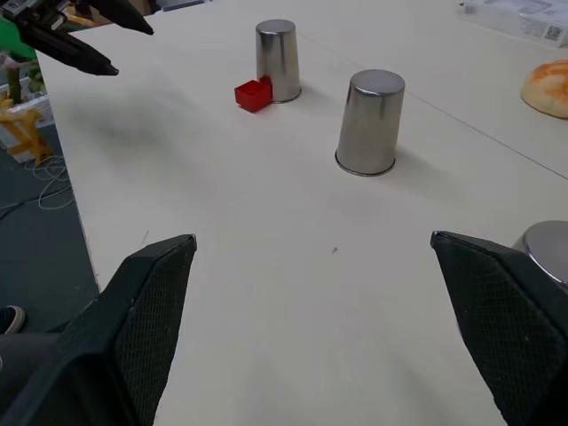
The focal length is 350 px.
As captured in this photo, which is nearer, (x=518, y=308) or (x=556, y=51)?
(x=518, y=308)

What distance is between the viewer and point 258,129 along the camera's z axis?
14.99 inches

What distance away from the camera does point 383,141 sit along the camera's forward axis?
0.993ft

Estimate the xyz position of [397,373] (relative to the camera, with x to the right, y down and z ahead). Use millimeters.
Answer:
(63, 86, 186)

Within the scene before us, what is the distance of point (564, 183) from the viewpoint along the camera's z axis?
12.03 inches

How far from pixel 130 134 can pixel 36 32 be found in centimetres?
11.9

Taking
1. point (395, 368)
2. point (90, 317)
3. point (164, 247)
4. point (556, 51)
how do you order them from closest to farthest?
point (90, 317) < point (164, 247) < point (395, 368) < point (556, 51)

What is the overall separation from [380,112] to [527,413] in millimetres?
251

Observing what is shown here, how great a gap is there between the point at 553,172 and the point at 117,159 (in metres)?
0.417

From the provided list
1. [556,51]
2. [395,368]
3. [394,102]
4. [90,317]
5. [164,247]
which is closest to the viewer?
[90,317]

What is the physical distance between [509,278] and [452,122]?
1.164ft

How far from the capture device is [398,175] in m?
0.320

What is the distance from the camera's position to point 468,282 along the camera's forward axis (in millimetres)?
85

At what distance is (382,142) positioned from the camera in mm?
303

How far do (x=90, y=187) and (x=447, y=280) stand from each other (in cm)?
32.2

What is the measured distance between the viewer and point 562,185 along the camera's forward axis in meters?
0.304

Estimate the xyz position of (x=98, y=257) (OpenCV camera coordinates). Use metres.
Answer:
(-0.141, 0.035, 0.270)

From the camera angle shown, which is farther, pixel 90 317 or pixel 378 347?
pixel 378 347

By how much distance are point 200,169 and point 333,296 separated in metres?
0.180

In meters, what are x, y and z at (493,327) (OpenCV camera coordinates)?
(0.046, 0.025, 0.074)

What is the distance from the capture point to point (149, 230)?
0.286m

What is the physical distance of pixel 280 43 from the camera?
0.373 metres

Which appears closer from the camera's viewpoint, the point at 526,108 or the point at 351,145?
the point at 351,145
